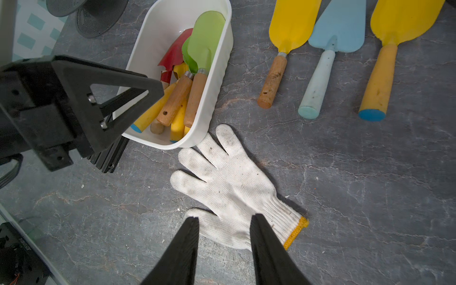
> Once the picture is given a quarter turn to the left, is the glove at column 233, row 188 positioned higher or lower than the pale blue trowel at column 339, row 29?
lower
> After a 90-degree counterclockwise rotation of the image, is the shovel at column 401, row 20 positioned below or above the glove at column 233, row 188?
above
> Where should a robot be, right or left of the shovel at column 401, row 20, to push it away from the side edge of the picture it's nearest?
right
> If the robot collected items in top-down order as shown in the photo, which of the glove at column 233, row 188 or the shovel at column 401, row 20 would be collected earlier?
the shovel
